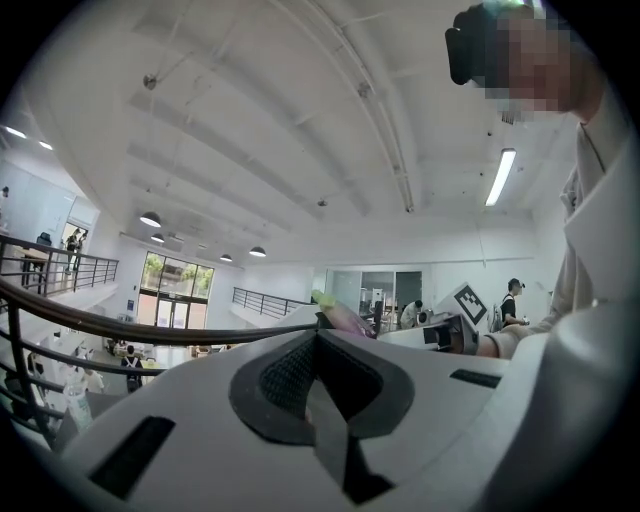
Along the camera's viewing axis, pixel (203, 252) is 586 centimetres out.
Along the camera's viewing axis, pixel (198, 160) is 266 centimetres out.
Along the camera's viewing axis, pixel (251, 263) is 656 centimetres out.
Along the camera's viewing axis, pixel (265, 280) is 587 centimetres out.
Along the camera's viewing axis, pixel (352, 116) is 168 centimetres out.
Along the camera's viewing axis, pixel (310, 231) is 510 centimetres out.
